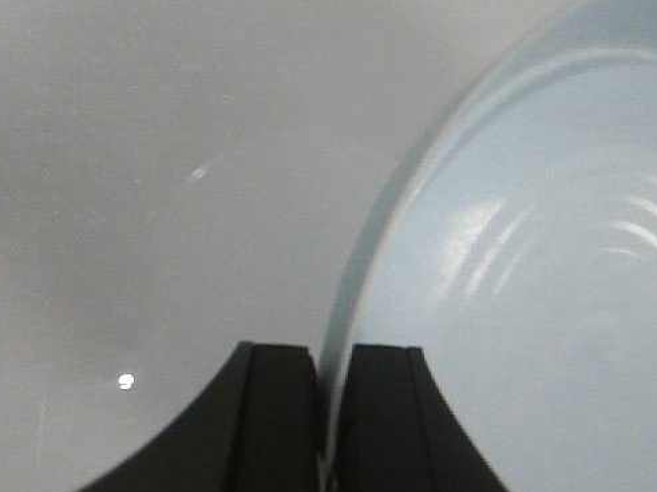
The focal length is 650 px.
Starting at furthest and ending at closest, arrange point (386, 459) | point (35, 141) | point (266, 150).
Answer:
point (266, 150) > point (35, 141) > point (386, 459)

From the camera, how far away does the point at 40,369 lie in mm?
211

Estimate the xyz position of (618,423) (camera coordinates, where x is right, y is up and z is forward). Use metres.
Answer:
(0.078, -0.048, 0.177)

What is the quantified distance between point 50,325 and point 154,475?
0.153 metres

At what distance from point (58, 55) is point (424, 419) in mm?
176

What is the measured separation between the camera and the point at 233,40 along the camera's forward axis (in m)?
0.231

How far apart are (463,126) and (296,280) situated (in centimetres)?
11.8

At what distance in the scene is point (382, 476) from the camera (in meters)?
0.080

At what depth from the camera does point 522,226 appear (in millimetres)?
151

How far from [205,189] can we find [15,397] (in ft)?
0.295

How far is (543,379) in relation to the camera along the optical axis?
16.2 centimetres

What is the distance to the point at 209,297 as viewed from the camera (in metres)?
0.231

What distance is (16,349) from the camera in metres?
0.209

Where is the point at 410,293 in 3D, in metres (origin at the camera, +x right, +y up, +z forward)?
(0.018, -0.010, 0.141)

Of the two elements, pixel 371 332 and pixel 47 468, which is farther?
pixel 47 468

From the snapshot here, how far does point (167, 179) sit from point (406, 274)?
11.4 centimetres

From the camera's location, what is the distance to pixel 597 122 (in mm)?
154

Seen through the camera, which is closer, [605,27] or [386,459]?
[386,459]

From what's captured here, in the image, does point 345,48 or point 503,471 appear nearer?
point 503,471

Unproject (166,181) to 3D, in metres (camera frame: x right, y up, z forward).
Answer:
(-0.055, 0.022, 0.224)

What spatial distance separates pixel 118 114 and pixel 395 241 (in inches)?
4.85

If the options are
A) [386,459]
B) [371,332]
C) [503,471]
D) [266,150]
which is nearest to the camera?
[386,459]

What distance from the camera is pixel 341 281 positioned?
24.4 centimetres
